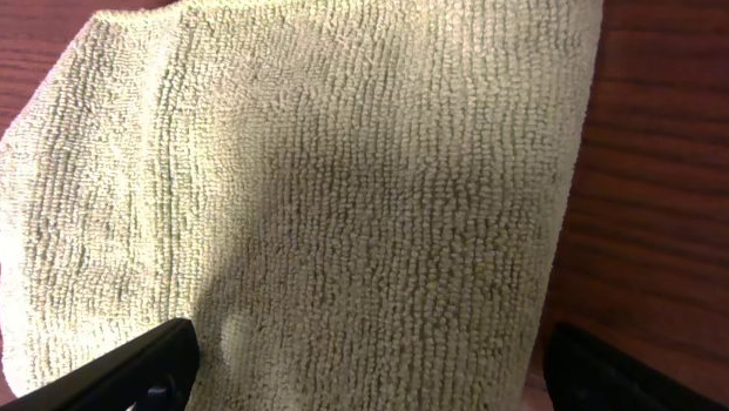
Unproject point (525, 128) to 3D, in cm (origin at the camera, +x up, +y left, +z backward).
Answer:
(1.6, -3.4, -7.9)

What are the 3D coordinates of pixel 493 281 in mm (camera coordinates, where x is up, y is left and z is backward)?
(-16, -27, -79)

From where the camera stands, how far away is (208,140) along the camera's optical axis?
103mm

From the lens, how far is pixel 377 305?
84 millimetres

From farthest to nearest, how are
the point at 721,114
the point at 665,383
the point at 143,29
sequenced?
the point at 143,29
the point at 721,114
the point at 665,383

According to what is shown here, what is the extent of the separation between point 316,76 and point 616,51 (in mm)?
73

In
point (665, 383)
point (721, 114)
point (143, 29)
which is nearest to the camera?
point (665, 383)

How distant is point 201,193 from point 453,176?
2.66 inches

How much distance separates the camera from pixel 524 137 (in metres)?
0.08

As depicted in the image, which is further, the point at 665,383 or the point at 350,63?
the point at 350,63

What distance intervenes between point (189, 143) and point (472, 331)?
0.09 metres

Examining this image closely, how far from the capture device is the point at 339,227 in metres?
0.09

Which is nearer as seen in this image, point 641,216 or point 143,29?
point 641,216

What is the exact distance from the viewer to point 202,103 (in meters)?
0.10

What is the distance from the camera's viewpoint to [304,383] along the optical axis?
0.09 meters

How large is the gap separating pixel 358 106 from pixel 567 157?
4.7cm

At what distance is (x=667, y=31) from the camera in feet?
0.28

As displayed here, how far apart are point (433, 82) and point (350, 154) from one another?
0.03 m

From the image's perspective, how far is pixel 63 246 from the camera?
4.44 inches

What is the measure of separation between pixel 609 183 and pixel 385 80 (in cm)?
6.0

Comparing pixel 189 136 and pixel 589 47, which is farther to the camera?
pixel 189 136

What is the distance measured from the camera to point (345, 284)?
8.7 cm

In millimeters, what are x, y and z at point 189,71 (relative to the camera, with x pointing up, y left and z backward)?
(38, 49, -106)
